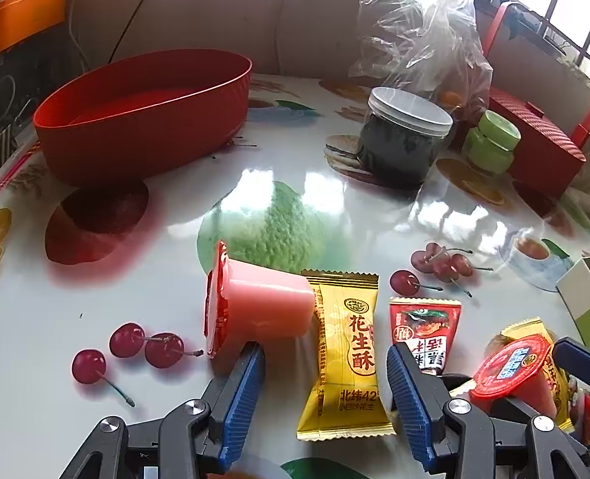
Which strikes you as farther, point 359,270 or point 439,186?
point 439,186

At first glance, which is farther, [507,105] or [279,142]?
[507,105]

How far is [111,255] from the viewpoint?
0.151m

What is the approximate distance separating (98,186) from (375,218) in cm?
20.4

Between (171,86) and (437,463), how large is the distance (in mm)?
399

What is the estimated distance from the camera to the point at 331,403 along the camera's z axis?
3.83 inches

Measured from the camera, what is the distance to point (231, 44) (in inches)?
14.67

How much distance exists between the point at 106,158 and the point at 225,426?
18.8 cm

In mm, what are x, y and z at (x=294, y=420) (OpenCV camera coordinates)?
(-2, 74, 106)

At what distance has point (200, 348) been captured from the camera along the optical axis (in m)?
0.123

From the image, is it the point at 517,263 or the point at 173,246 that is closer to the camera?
the point at 173,246

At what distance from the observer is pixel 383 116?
0.203 meters

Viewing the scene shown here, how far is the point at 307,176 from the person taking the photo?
218 mm

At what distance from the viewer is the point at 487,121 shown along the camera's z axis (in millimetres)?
243

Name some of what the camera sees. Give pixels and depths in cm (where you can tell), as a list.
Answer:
- red oval tub [146,114]: 16.4 cm
- yellow peanut-candy packet [345,356]: 10.8 cm
- plastic bag [422,32]: 22.3 cm
- pink jelly cup [263,308]: 10.8 cm
- white lid [411,110]: 20.0 cm
- fruit-print table [83,434]

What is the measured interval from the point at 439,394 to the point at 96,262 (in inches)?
7.07

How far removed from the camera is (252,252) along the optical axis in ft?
0.534

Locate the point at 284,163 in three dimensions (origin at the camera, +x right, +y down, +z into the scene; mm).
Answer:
(-8, -59, 226)
